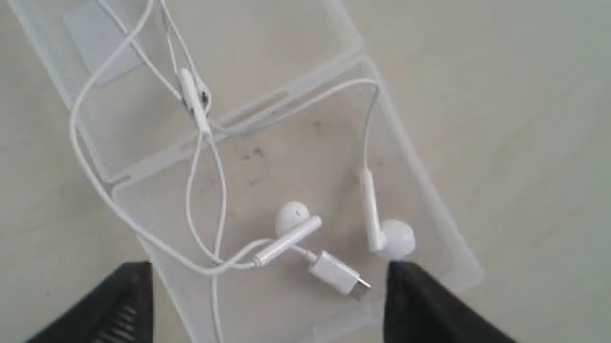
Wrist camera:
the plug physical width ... 11 mm
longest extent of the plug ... 25 mm
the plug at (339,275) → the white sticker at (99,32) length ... 137 mm
